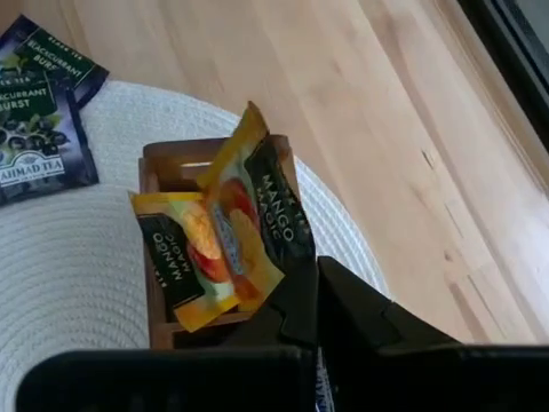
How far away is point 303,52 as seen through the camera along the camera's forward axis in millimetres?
284

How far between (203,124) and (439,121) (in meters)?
0.180

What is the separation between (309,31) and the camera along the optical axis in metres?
0.291

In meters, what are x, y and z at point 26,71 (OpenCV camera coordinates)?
(-0.153, -0.083, 0.232)

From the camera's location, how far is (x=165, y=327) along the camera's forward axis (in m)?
0.163

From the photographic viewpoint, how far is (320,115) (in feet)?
0.884

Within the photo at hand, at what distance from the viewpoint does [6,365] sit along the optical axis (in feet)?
0.632

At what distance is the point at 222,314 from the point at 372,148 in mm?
166

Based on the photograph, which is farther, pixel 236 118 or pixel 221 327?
pixel 236 118

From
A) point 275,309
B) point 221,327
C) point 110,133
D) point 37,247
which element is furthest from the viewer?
point 110,133

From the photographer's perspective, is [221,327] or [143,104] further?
[143,104]

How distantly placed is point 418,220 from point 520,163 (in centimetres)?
10.9

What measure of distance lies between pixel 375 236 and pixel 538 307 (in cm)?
12.7

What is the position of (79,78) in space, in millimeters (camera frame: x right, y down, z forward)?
(-125, -82, 240)

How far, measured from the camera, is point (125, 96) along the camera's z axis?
0.248 m

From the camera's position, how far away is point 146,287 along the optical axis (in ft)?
0.549

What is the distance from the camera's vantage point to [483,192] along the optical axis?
27.2 centimetres
